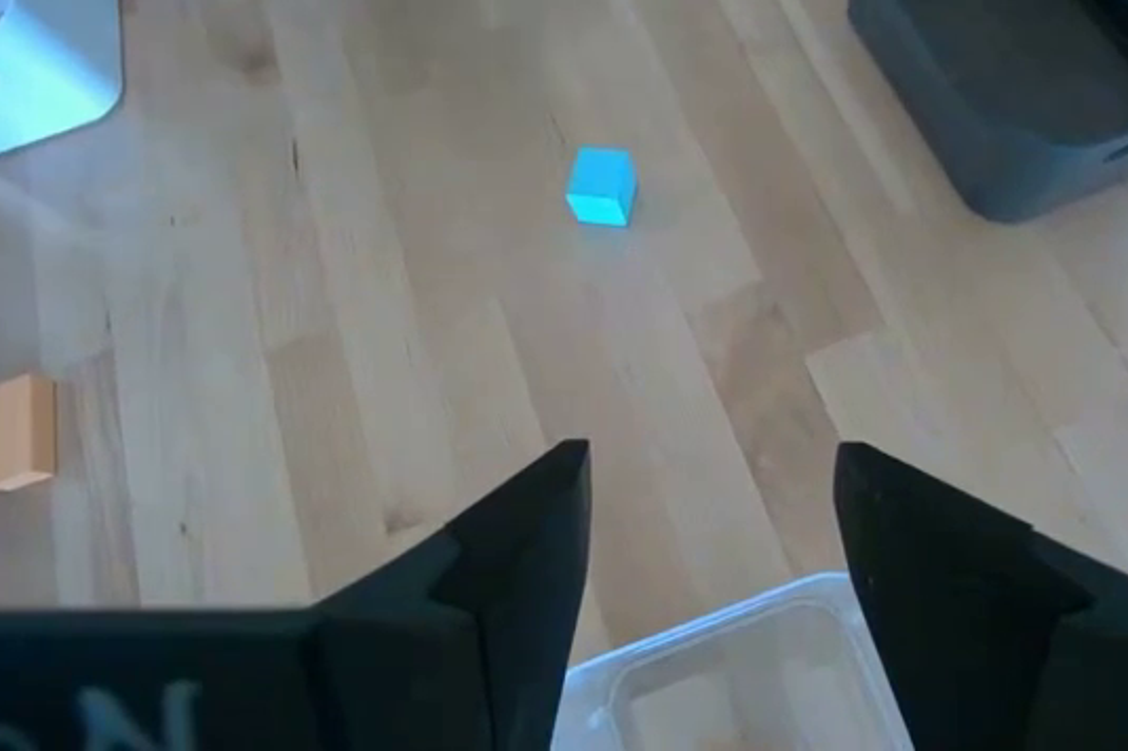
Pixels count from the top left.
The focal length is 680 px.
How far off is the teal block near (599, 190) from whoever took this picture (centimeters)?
36.8 cm
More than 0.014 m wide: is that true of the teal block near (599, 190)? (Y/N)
Y
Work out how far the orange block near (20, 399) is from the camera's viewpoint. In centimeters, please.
39.8 cm
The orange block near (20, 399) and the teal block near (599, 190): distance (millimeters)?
365 mm
